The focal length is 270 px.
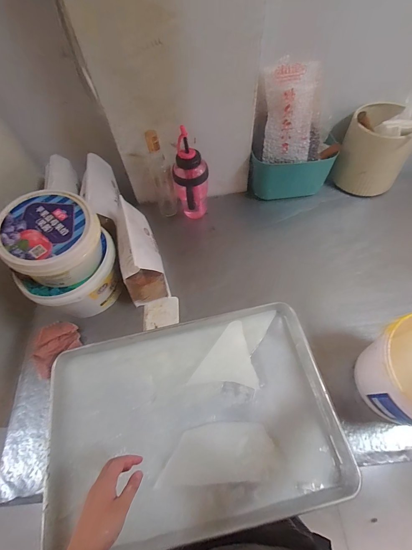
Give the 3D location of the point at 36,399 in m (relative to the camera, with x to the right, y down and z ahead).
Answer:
(-0.402, 0.295, 0.641)

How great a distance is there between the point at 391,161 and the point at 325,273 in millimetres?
379

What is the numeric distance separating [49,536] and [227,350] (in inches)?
18.82

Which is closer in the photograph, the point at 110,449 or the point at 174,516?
the point at 174,516

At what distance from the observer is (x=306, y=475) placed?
1.787 ft

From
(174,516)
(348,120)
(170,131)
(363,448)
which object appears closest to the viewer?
(174,516)

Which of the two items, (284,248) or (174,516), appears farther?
(284,248)

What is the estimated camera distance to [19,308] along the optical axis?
1.030 meters

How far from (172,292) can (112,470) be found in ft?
1.385

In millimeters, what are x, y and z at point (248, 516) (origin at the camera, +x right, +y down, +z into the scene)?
(81, 458, 515)

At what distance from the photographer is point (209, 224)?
0.870 metres

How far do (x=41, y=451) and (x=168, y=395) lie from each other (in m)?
0.307

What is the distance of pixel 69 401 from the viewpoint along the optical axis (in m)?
0.608

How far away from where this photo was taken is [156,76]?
607 millimetres

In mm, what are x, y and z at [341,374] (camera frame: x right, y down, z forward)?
(312, 229, 623)

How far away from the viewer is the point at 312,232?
817 mm

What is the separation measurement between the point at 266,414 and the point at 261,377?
0.076 metres

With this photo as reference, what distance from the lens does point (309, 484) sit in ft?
1.760

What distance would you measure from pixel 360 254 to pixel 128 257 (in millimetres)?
623

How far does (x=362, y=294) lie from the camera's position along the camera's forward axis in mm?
701

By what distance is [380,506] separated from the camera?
1012 mm

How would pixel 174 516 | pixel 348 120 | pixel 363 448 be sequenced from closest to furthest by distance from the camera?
pixel 174 516 < pixel 363 448 < pixel 348 120
